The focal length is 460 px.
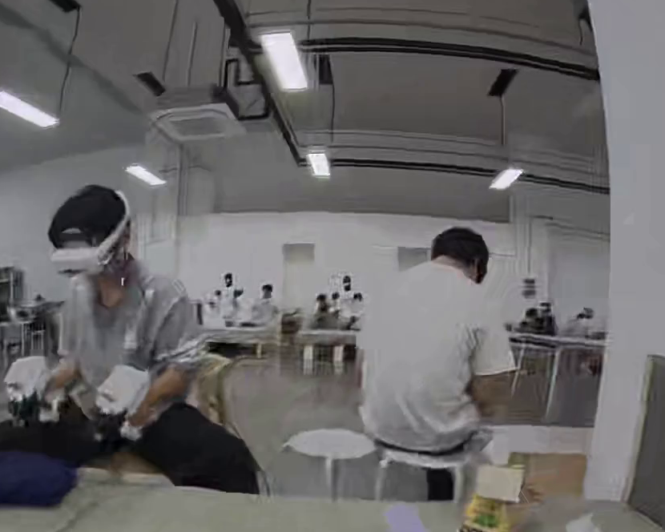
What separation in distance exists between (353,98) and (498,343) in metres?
8.320

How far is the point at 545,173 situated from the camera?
9.027 meters

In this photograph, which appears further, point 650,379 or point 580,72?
point 580,72

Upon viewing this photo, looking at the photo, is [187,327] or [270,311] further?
[270,311]

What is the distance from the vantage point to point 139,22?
6.126m

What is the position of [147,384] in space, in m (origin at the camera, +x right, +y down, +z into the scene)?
(-0.467, 0.278, 1.051)

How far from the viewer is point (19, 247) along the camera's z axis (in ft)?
28.682

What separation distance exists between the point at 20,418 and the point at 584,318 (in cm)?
977.9

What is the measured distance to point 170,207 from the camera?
900.6 cm

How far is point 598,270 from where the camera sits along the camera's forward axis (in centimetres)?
872.1

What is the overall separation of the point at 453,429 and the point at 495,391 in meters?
0.181

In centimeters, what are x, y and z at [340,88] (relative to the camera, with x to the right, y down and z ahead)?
(14.4, -343.6, 850.3)

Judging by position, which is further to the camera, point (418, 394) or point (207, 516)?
point (418, 394)

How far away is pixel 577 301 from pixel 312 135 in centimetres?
646.6

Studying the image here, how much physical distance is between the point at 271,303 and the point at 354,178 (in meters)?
2.955

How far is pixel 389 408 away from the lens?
1.320 metres

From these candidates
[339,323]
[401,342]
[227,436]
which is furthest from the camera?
[339,323]

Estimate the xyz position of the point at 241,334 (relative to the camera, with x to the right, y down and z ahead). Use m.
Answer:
(-1.688, 1.232, 8.295)

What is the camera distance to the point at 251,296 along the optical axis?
28.772 feet

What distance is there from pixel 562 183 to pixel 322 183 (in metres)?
4.953

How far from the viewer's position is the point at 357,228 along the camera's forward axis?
352.66 inches

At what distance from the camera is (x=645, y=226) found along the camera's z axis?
1.215m

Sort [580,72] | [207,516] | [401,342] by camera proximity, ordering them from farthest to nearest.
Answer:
1. [580,72]
2. [401,342]
3. [207,516]
